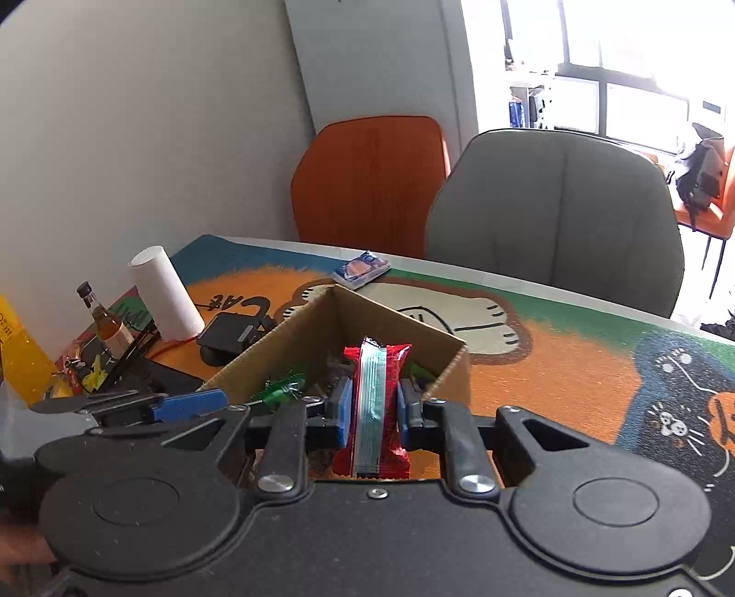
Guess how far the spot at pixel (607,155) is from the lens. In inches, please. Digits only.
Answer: 17.4
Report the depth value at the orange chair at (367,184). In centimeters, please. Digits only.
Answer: 84.7
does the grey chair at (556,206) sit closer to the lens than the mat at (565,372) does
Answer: no
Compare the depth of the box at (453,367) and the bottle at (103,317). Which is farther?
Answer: bottle
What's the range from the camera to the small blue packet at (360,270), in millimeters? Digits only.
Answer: 493
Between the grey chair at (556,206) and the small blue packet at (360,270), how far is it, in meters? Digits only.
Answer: 0.359
